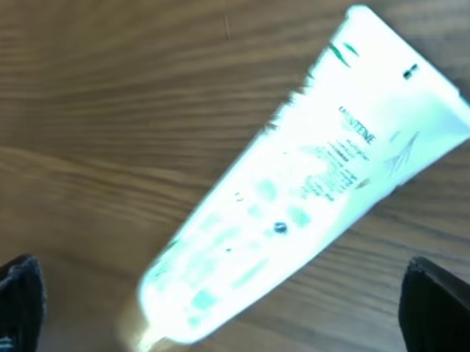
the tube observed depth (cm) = 21
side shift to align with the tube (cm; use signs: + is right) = +7
